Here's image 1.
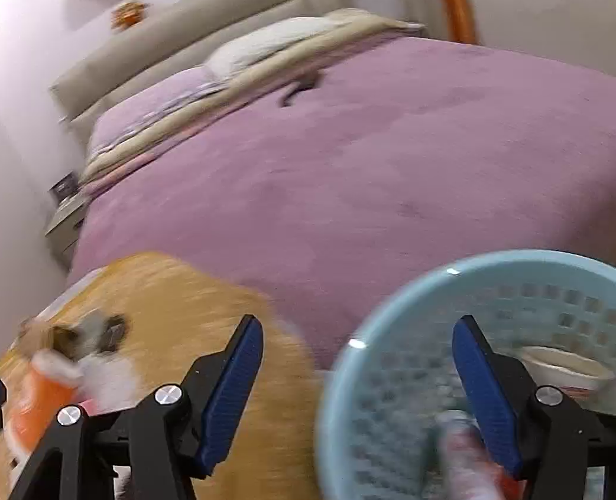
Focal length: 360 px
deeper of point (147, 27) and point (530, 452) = point (147, 27)
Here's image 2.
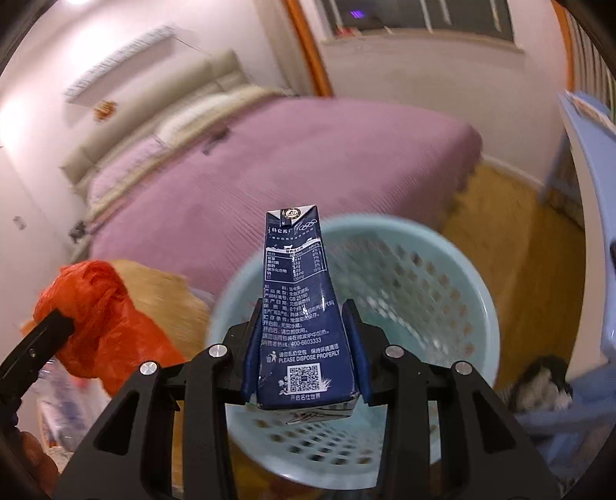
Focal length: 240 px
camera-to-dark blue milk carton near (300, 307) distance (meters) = 0.10
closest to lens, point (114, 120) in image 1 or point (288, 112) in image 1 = point (288, 112) in image 1
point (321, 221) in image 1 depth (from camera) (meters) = 0.69
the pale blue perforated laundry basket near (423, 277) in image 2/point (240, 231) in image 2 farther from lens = point (240, 231) in image 2
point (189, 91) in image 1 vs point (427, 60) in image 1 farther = point (189, 91) in image 1
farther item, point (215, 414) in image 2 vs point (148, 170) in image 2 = point (148, 170) in image 2
